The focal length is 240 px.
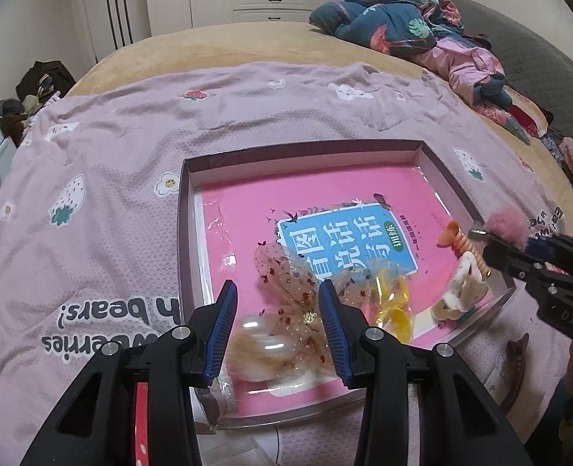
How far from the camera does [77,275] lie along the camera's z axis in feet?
0.54

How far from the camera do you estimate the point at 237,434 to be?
0.13 m

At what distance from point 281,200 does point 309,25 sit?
1.46 m

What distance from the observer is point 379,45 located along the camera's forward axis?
760mm

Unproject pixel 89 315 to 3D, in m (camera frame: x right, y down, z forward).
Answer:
(-0.167, 0.072, 0.149)

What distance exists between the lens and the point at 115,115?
0.31 m

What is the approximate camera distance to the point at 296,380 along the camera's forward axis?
0.15 m

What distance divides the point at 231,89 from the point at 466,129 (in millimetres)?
493

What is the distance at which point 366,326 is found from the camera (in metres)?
0.08

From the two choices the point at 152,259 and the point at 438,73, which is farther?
the point at 438,73

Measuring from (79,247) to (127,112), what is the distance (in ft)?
0.89

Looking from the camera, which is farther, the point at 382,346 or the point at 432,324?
the point at 432,324

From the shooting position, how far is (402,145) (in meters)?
0.28

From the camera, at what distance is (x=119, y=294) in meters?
0.16

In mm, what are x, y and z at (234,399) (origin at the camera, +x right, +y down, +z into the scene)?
(-35, 118, 140)

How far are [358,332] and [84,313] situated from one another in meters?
0.21

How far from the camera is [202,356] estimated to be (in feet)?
0.23

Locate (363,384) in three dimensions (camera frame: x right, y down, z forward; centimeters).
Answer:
(2.5, 4.8, 6.4)

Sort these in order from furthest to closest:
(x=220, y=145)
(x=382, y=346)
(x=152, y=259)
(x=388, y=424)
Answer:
(x=220, y=145), (x=152, y=259), (x=382, y=346), (x=388, y=424)

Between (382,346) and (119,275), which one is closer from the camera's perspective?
(382,346)

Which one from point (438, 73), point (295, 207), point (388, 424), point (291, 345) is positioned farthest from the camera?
point (438, 73)

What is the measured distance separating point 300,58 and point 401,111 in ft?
1.16

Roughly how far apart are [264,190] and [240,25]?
1304mm
